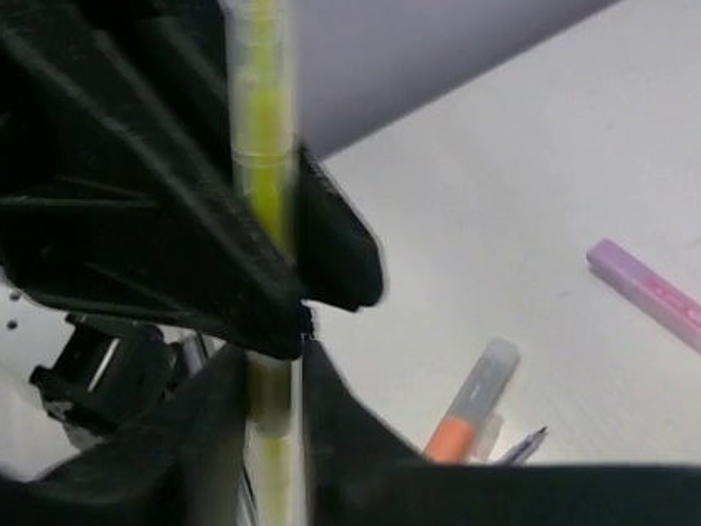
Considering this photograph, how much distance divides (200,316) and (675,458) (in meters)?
0.385

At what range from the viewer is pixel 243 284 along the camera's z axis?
108mm

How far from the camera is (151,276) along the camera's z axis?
129 mm

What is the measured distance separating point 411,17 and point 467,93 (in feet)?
0.340

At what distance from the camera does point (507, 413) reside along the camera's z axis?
18.18 inches

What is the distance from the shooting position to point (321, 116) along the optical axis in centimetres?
74.0

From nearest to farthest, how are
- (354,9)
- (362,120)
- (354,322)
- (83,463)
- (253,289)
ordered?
1. (83,463)
2. (253,289)
3. (354,322)
4. (354,9)
5. (362,120)

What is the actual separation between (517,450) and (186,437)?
15.32 inches

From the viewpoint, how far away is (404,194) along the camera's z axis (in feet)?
2.078

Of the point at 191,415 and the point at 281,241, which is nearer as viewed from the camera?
the point at 191,415

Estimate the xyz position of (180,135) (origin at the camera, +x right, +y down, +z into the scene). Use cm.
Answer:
(-3.0, -2.3, 11.3)

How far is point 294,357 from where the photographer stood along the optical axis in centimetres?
11.3

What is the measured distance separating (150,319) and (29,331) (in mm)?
324

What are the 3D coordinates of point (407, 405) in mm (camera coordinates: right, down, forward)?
(42, 106, 487)

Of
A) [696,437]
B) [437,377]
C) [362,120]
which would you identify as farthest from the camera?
[362,120]

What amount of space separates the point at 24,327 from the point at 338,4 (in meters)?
0.449

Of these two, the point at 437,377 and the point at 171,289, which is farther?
the point at 437,377

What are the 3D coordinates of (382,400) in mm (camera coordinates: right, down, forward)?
(24, 104, 497)

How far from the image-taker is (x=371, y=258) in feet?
0.377

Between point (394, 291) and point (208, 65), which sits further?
point (394, 291)

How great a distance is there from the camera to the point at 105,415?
40.0 cm

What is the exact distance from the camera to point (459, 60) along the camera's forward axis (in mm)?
768

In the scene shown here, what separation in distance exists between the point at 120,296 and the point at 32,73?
0.154ft
